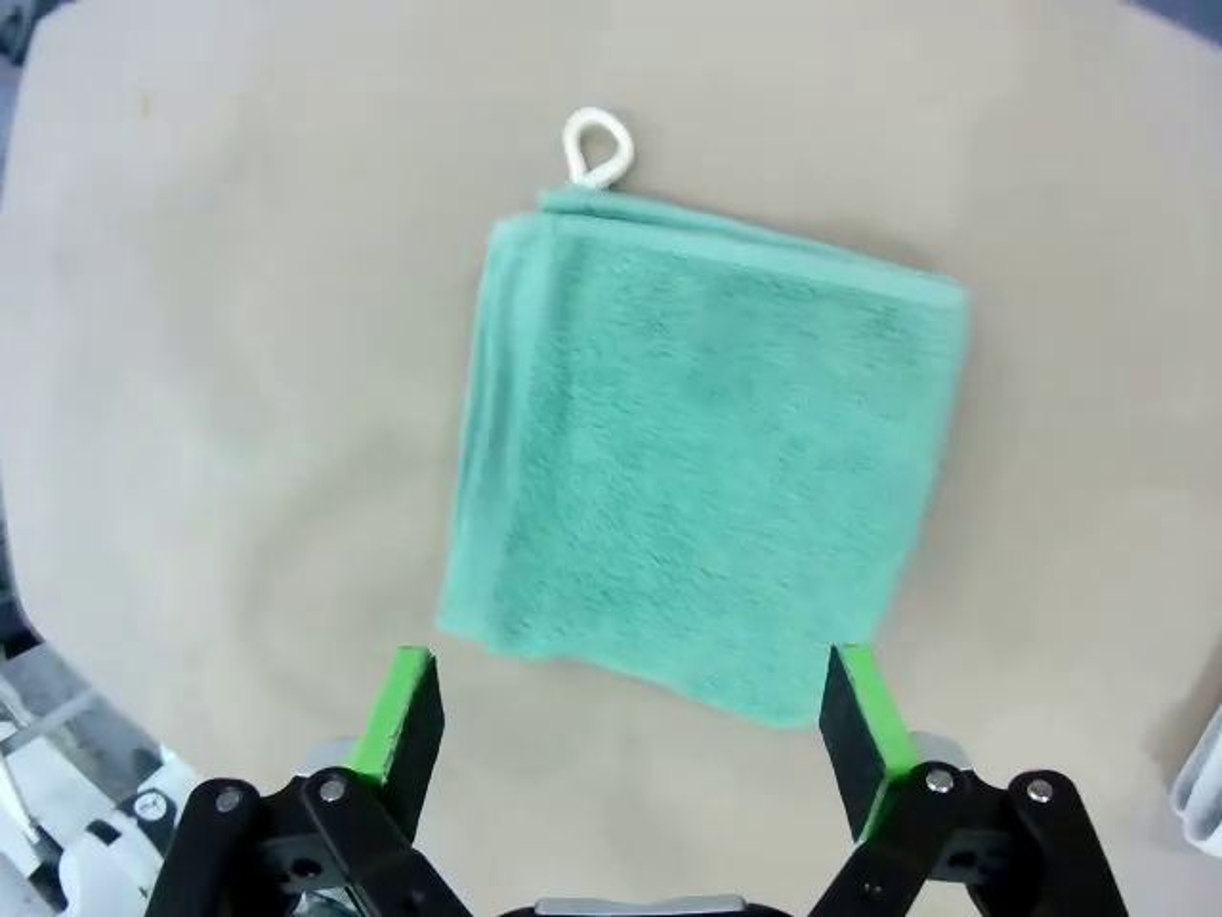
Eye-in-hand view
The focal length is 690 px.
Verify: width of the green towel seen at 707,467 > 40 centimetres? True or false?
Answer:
false
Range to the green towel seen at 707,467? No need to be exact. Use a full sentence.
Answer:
Relative to the camera, the green towel seen at 707,467 sits at a depth of 25 centimetres.
